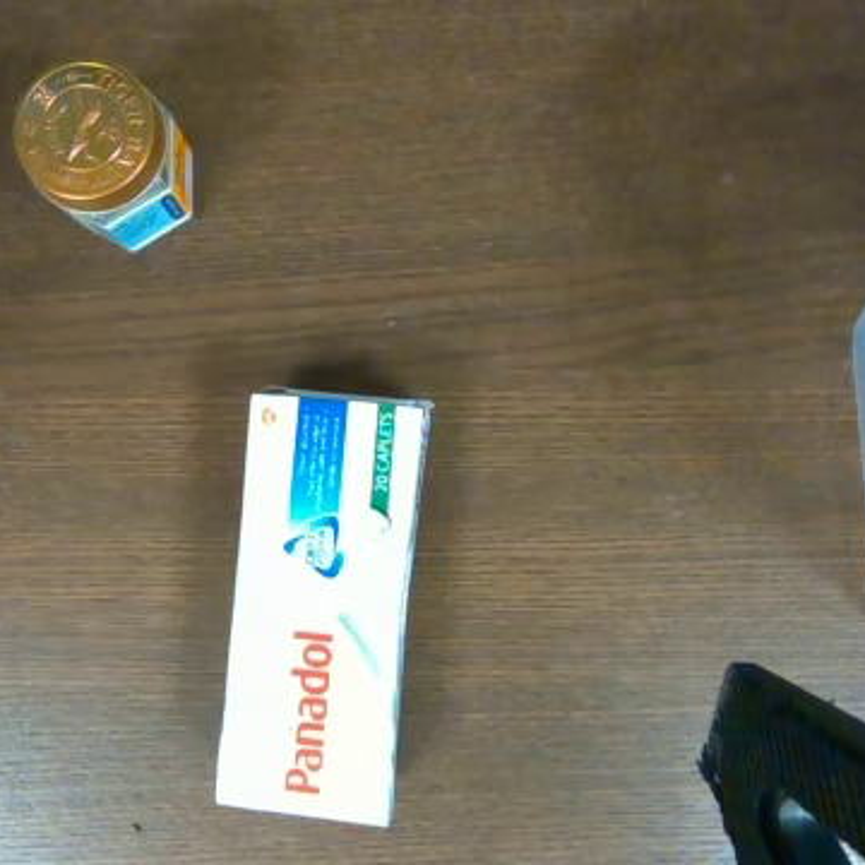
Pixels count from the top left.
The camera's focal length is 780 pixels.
[request] How wide is the white-and-blue Panadol box where the fingers would close on it, in cm?
[reply] It measures about 4.8 cm.
[request] How much distance separates the camera from the white-and-blue Panadol box, in cm?
[reply] It's 22.3 cm away.
[request] Before I do anything, I need to know how wide the gold lid is. Give it in cm.
[reply] Probably around 3.9 cm.
[request] I want to know how far the gold lid is from the camera. Give it in cm.
[reply] Roughly 20.7 cm from the viewpoint.
